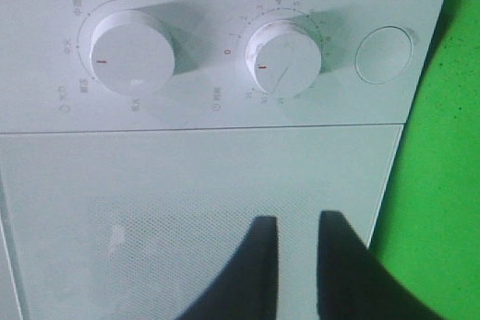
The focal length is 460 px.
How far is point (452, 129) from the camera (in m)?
0.261
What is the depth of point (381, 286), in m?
0.084
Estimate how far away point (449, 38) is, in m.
0.269
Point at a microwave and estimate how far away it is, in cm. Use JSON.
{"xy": [196, 199], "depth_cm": 28.7}
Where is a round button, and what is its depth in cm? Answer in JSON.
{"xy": [384, 55], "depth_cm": 26.1}
